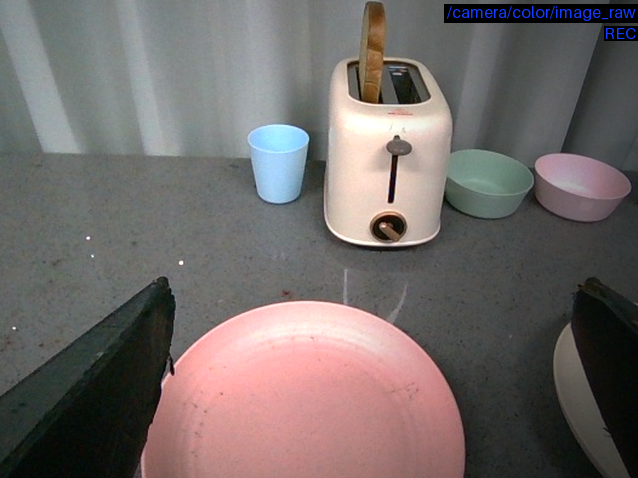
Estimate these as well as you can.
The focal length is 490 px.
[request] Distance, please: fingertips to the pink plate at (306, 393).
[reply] It's 33.5 cm.
